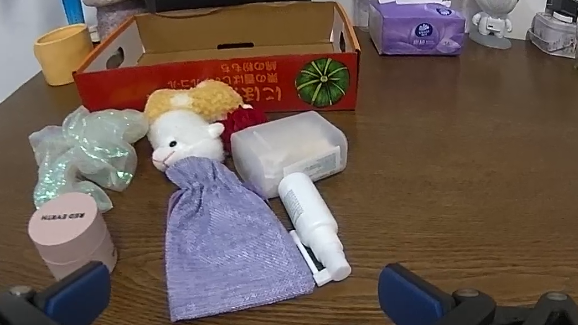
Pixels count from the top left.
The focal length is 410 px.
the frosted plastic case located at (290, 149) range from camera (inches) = 13.3
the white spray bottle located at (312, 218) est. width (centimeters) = 3.0
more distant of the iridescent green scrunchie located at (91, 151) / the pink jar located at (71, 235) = iridescent green scrunchie
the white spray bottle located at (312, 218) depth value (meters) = 0.287
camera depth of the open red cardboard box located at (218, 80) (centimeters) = 44.5
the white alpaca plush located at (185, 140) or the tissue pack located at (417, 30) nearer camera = white alpaca plush
